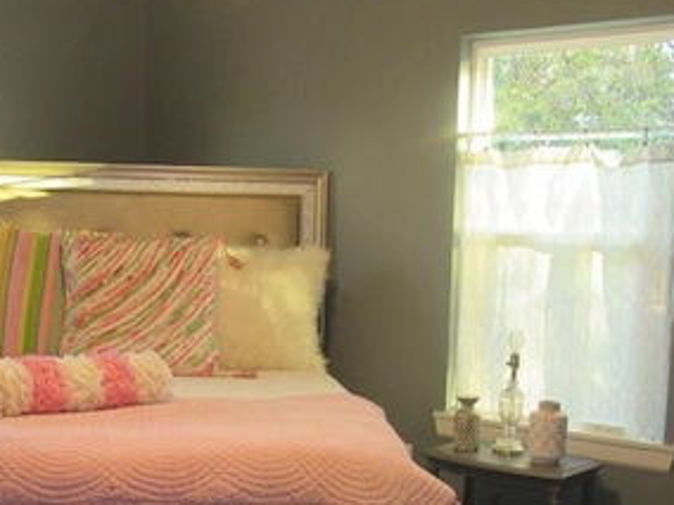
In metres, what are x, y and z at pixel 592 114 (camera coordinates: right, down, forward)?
(0.90, -0.48, 3.73)

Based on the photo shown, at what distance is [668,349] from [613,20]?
113 centimetres

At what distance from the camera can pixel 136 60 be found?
15.9 ft

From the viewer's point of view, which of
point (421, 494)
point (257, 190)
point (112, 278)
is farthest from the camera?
point (257, 190)

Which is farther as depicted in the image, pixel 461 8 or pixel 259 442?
pixel 461 8

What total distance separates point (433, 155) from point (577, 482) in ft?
4.48

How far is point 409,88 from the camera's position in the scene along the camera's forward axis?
4.06 metres

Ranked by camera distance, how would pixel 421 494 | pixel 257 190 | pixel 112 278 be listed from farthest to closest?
pixel 257 190
pixel 112 278
pixel 421 494

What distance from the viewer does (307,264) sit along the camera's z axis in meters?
3.77

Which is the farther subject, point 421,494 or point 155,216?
point 155,216

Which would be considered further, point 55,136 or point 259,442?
point 55,136

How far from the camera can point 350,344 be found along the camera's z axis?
13.7 ft

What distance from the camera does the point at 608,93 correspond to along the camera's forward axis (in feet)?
12.2

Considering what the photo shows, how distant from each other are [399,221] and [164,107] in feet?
4.61

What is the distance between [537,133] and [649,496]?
136cm

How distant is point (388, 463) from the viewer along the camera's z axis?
2.19 m

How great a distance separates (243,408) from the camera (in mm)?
2618

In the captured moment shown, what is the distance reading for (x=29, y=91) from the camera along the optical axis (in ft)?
14.3

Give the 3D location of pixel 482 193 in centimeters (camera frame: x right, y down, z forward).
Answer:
(54, -21, 391)

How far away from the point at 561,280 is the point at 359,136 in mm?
1025

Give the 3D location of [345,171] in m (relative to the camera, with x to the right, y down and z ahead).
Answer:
(0.03, -0.32, 4.21)

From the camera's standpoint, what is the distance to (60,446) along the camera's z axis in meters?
2.14

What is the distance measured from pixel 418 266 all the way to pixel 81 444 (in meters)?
2.08
